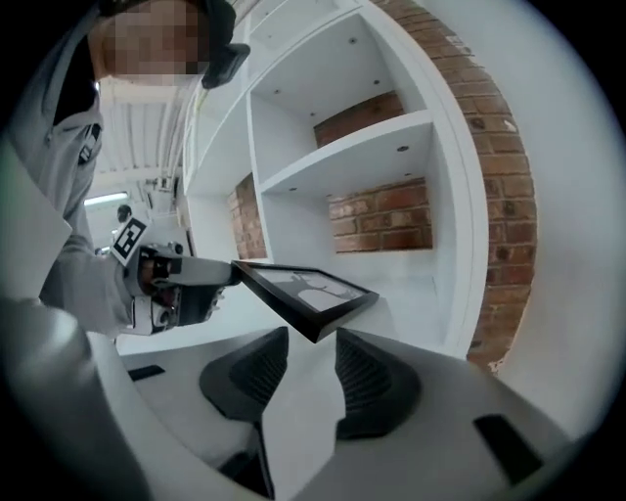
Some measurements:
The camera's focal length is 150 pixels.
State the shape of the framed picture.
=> Rectangular
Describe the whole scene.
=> A wrist or gripper camera looks toward a white shelving unit set against a brick wall, with ribbed black gripper fingers in the foreground. A dark-framed picture is near the fingers, and a person in a light grey top and dark cap is on the left, with a device bearing a black-and-white marker near their hand.
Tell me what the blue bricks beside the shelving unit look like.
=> The bricks are reddish-brown, not blue.
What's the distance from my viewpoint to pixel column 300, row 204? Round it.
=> From the lens, pixel column 300, row 204 is about 0.32 m away.
